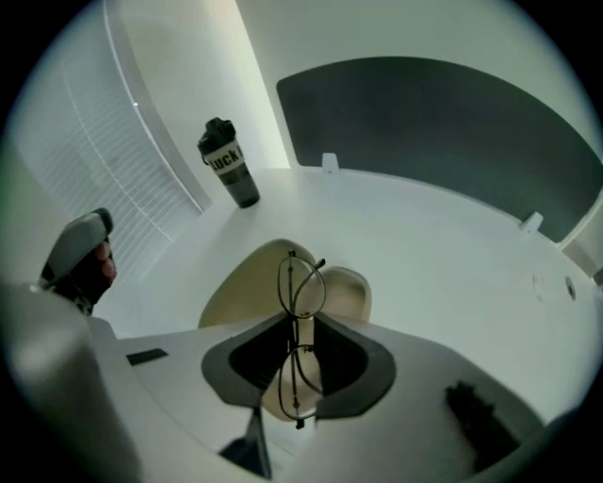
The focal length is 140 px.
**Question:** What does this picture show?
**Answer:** A fisheye view from a gripper holding a pair of thin-framed glasses above a white desk, with a beige object below and a dark bottle near the wall.

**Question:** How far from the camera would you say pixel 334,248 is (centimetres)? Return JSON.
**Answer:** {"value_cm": 21.6}

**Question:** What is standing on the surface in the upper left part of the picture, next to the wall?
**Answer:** A dark lidded bottle

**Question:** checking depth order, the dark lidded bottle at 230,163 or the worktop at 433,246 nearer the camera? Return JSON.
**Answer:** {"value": "worktop"}

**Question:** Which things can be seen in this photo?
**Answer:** Glasses, a bottle, a beige object, a white desk, a dark grey panel, blinds, a gripper

